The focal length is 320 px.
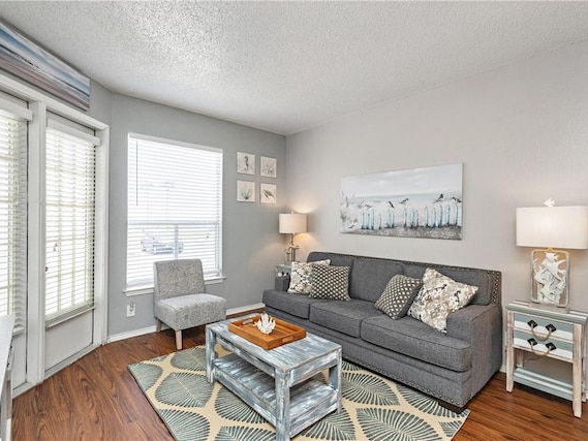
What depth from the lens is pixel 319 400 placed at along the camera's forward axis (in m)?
2.10

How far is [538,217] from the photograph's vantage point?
91.2 inches

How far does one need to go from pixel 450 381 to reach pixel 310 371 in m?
1.01

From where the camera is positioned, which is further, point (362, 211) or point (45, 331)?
point (362, 211)

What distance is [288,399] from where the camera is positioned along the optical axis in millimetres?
1870

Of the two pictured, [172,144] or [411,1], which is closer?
[411,1]

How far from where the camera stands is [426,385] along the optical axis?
2.33 metres

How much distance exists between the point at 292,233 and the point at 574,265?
3.18 m

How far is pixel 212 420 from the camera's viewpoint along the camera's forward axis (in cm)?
207

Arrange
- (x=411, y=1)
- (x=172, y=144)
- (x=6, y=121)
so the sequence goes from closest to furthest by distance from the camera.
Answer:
(x=411, y=1), (x=6, y=121), (x=172, y=144)

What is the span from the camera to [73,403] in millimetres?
2271

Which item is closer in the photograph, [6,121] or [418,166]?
[6,121]

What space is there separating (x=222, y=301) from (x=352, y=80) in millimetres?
2667

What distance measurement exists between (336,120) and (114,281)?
330 cm

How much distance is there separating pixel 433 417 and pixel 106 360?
2.79 metres

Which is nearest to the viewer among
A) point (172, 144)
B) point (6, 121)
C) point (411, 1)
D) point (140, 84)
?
point (411, 1)

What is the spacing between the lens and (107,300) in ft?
11.1

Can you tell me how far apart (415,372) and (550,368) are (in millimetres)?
1147

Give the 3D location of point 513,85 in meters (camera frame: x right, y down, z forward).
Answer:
(1.88, -1.16, 2.74)

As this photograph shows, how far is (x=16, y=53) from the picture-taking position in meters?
2.25

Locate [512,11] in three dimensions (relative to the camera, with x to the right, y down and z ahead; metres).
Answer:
(1.42, -1.36, 2.08)

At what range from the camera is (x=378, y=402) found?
2296 millimetres

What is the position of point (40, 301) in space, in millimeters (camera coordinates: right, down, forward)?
(-1987, 632, 2500)
